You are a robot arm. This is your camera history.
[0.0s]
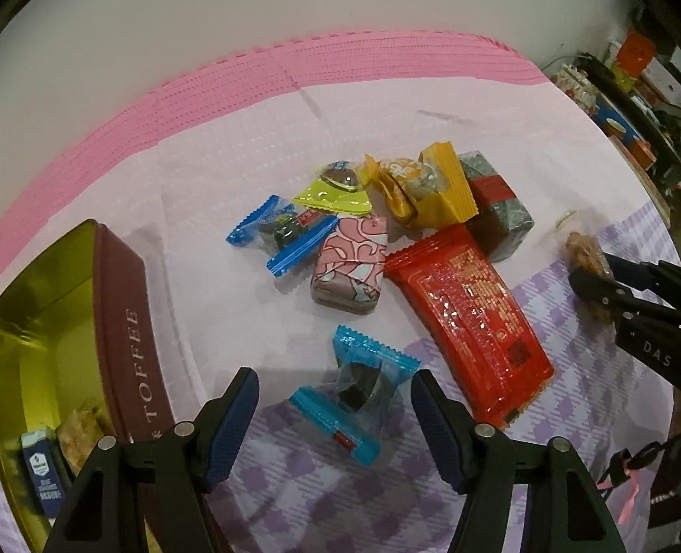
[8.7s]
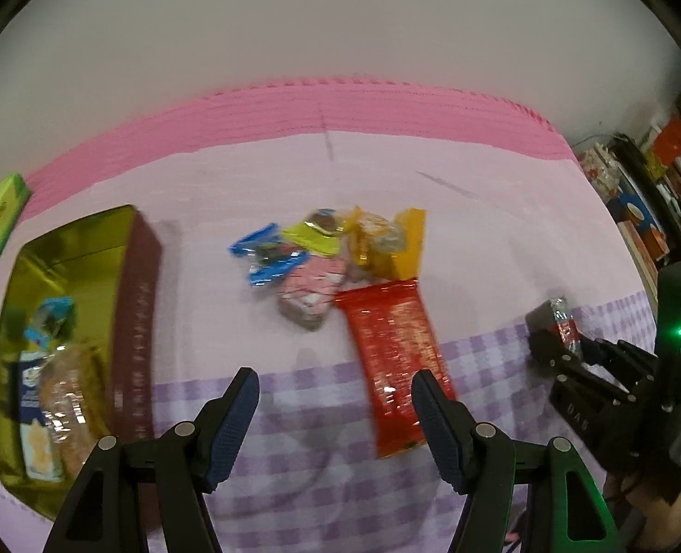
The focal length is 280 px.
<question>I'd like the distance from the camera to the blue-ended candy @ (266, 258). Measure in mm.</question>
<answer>184</answer>
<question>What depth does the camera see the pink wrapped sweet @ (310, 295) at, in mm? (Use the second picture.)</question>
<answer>172</answer>
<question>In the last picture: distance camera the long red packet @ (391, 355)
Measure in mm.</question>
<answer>170</answer>
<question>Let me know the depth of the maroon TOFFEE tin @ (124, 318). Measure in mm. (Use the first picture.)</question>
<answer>112</answer>
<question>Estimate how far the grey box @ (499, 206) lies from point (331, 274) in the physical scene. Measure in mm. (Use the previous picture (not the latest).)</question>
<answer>99</answer>
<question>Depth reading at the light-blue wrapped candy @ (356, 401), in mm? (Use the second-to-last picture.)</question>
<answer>108</answer>
